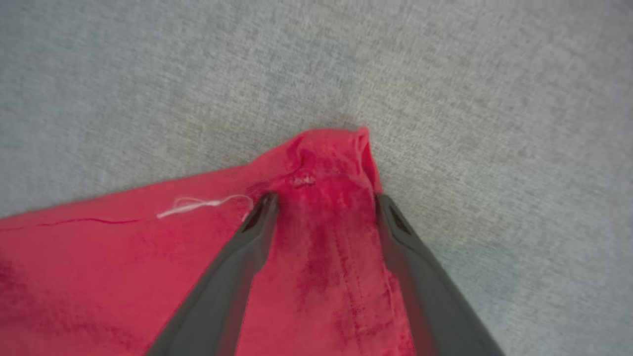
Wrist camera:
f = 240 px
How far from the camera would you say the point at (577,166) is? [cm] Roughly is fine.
about 9 centimetres
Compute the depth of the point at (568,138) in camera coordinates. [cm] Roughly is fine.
about 9 centimetres
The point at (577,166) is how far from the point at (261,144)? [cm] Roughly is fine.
about 13 centimetres
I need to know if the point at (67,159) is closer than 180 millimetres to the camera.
yes
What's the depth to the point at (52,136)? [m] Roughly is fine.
about 0.10 metres
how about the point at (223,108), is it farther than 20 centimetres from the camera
no
